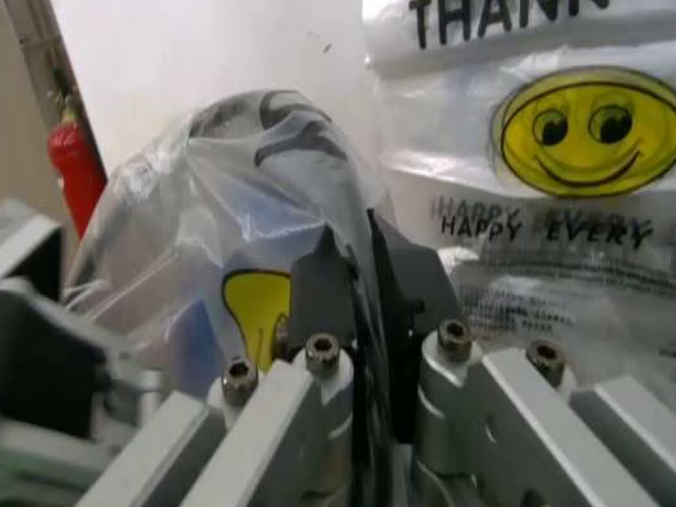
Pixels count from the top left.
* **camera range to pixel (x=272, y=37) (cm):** 47
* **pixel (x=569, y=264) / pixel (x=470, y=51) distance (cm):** 14
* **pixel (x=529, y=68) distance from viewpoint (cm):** 30
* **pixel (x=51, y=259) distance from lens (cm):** 16
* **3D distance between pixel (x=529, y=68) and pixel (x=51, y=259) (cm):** 31
